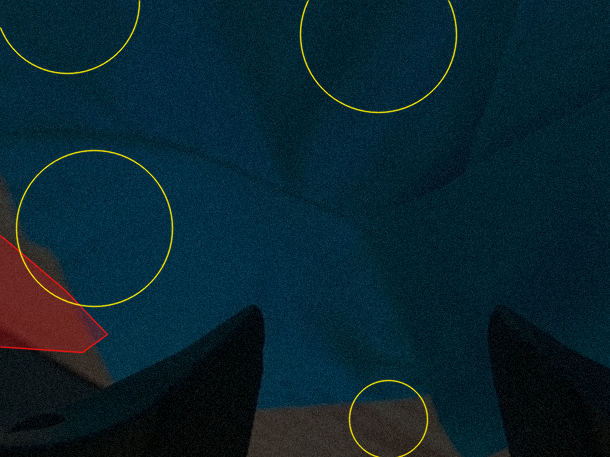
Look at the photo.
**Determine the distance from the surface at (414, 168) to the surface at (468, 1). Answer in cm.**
5 cm.

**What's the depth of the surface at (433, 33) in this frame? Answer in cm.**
16 cm.

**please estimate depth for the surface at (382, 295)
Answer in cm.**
19 cm.

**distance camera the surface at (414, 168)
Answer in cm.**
17 cm.

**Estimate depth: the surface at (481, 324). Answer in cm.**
16 cm.

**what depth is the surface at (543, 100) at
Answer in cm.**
15 cm.

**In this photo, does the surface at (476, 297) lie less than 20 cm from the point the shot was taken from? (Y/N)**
Y.

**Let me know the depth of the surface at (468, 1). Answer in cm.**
15 cm.

